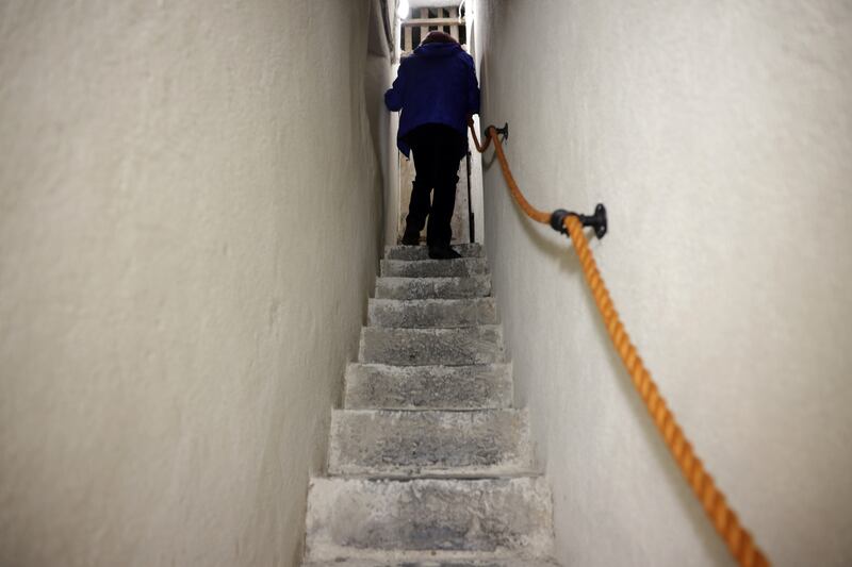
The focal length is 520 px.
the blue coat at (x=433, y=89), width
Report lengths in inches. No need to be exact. approximately 21 in
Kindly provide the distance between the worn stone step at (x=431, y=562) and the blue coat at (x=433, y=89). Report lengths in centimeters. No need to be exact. approximately 255 cm
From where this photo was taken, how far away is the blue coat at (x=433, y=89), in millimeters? approximately 3144 mm
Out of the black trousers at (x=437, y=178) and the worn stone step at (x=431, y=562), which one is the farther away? the black trousers
